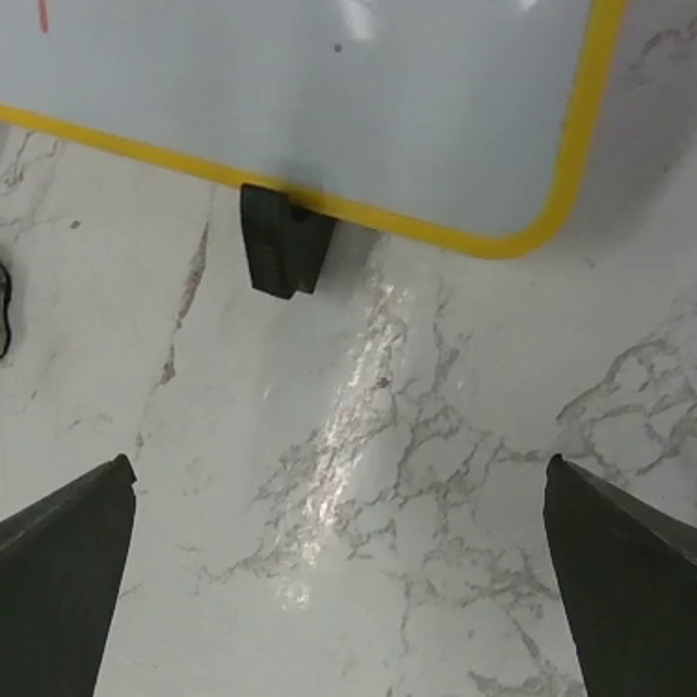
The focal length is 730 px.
Q1. Is the whiteboard located at (406,80) sitting left or right of the fingertips?
A1. Right.

Q2. How far does the hand need to go straight ahead to be even with the whiteboard located at (406,80)?
A2. About 0.072 metres.

